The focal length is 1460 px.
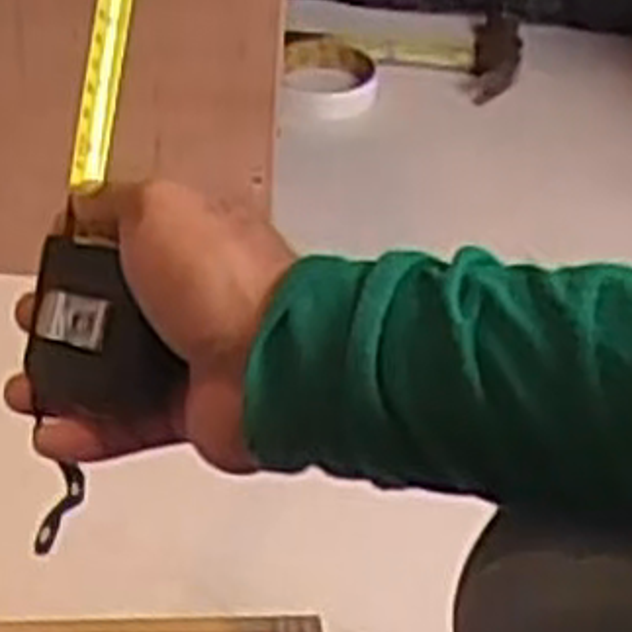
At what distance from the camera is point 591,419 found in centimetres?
42.5

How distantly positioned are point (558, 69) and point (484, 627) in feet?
2.436

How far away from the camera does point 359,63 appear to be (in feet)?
3.701

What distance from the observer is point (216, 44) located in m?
0.824

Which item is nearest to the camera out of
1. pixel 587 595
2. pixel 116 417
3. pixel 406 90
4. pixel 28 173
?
pixel 587 595

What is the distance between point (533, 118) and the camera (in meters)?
1.112

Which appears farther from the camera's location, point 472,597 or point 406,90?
point 406,90

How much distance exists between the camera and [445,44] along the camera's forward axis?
1.156m

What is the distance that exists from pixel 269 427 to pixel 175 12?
400 millimetres

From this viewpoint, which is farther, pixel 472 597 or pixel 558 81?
pixel 558 81

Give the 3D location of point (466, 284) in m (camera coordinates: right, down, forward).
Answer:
(0.045, -0.009, 0.455)

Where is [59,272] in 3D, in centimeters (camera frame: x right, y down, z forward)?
(-9.6, -1.6, 54.2)

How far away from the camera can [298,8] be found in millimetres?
1171

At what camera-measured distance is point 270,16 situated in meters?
0.825

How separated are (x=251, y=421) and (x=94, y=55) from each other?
184 millimetres

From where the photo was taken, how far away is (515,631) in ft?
1.480

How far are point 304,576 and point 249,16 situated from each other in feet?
1.013

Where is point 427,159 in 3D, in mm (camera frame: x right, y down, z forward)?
(80, -114, 1089)

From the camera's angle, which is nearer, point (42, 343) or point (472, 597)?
point (472, 597)

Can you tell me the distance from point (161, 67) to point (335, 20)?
376 mm

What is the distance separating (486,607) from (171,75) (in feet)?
1.475

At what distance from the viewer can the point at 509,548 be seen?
465mm

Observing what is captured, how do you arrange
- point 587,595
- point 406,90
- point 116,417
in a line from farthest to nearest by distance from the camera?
point 406,90 > point 116,417 > point 587,595
